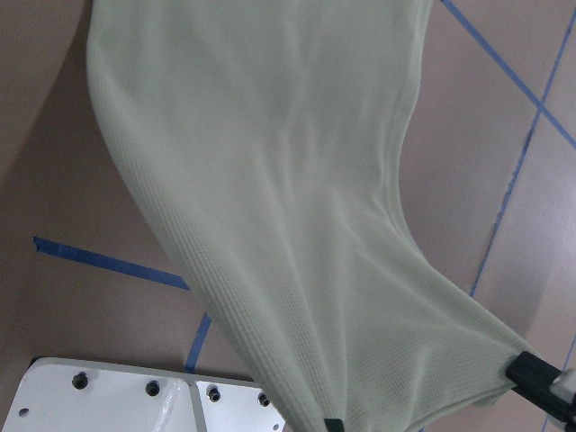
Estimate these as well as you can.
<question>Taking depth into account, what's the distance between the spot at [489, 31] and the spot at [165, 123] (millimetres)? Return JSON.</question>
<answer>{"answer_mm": 414}</answer>
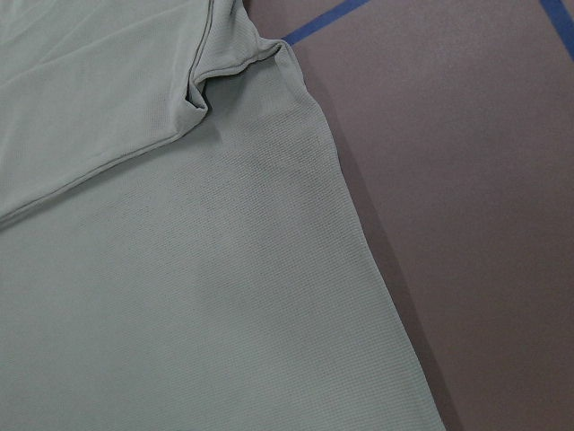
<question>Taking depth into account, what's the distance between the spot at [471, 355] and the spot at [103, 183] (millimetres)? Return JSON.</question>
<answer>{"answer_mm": 321}</answer>
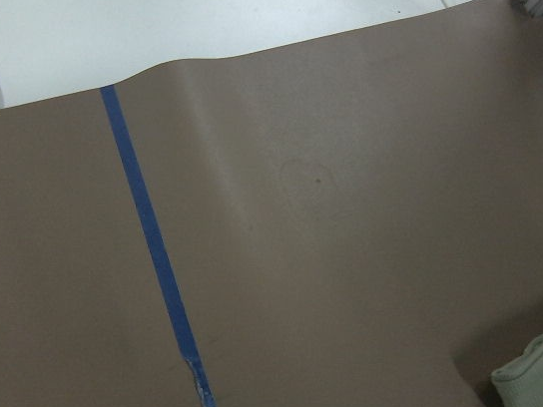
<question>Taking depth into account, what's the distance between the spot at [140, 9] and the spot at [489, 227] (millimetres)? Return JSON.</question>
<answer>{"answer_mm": 400}</answer>
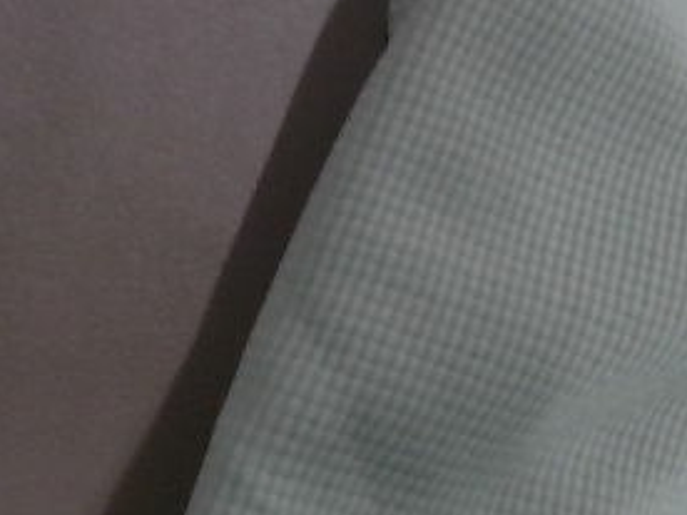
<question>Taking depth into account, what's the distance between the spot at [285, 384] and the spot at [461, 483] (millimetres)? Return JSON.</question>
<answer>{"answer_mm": 33}</answer>
